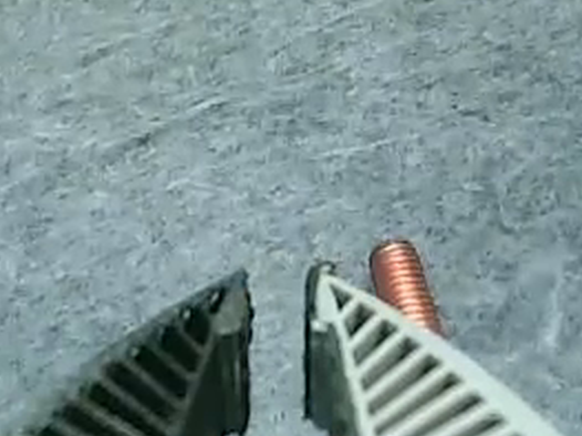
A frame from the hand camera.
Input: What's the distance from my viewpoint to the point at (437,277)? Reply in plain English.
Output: The point at (437,277) has a depth from the camera of 19.7 cm.
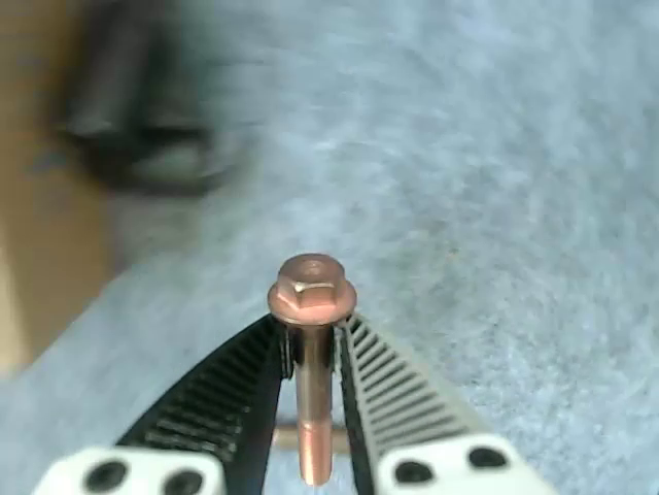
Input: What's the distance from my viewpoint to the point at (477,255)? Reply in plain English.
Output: The point at (477,255) has a depth from the camera of 15.1 cm.
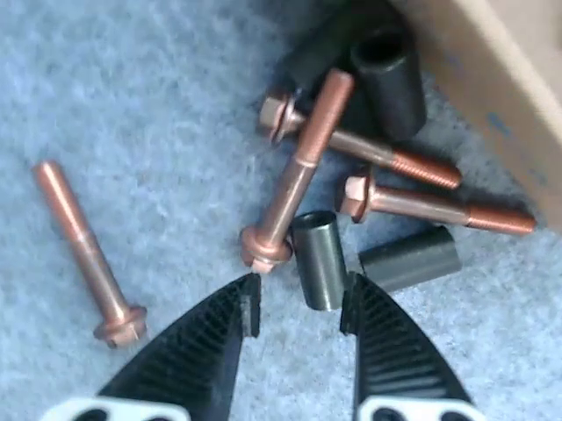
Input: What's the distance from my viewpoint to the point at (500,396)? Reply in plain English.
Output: The point at (500,396) has a depth from the camera of 17.9 cm.
